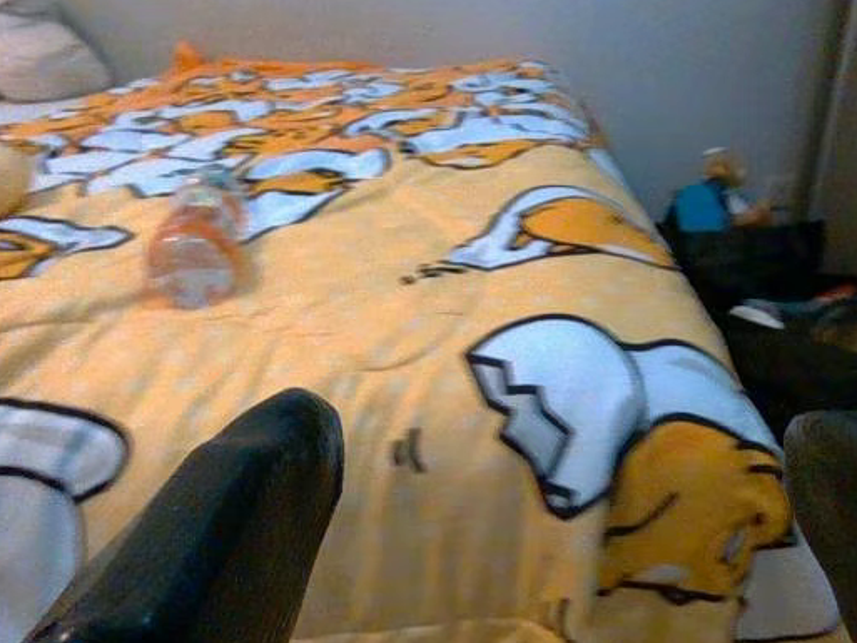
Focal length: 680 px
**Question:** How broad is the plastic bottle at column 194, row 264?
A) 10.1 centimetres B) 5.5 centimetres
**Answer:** B

